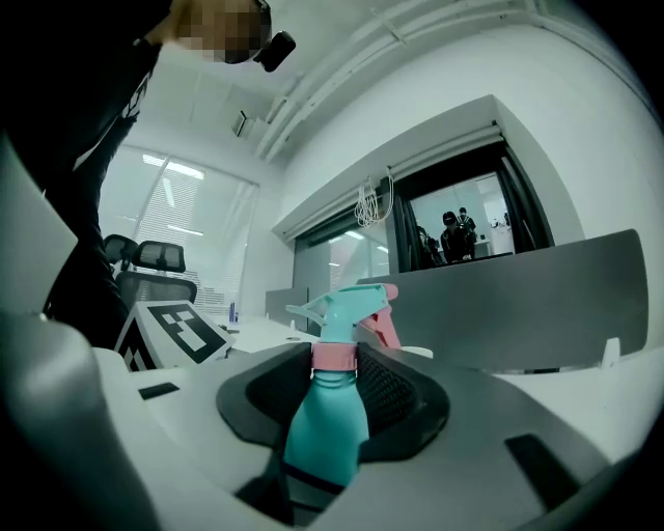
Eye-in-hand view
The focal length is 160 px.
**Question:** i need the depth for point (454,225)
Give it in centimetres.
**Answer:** 86 cm

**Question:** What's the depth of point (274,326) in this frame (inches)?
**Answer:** 38 in

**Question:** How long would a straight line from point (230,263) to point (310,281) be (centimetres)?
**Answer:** 91 cm

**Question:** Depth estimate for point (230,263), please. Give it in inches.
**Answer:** 59 in

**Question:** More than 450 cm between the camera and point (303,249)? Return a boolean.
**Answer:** false

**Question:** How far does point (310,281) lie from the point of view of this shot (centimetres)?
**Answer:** 183 cm

